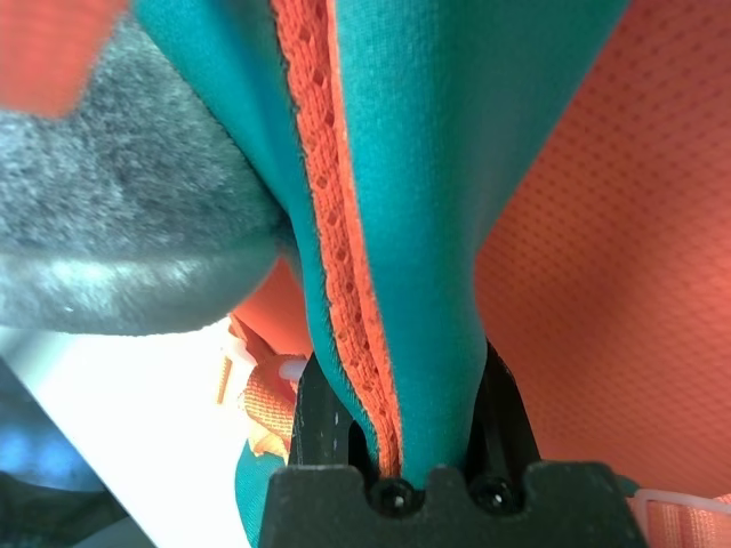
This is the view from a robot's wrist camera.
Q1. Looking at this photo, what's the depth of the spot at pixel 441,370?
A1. Approx. 7.4 centimeters.

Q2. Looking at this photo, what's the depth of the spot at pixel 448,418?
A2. Approx. 7.7 centimeters.

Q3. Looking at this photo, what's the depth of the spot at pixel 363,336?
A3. Approx. 7.4 centimeters.

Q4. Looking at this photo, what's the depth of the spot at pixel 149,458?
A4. Approx. 24.7 centimeters.

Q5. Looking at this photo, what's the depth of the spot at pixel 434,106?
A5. Approx. 5.5 centimeters.

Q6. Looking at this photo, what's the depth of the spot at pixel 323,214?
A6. Approx. 6.6 centimeters.

